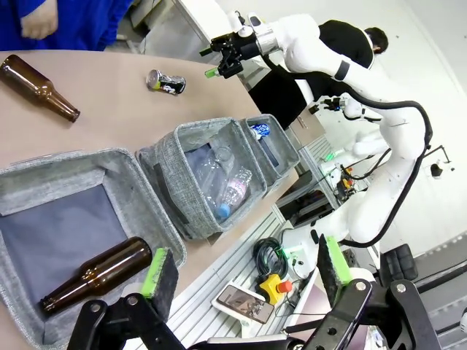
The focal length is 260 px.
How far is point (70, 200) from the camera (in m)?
0.374
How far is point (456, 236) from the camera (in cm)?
263.6
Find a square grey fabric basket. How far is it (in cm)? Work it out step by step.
Pixel: (164, 163)
Edge pixels: (180, 125), (233, 225)
Size in the image = √((233 - 180)² + (225 - 125)²) = 113 px
Actual size ≈ 22.5 cm
Distance = focal length × actual size / size in the image = 260 × 22.5 / 113 = 51.8 cm
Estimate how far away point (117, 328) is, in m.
0.089
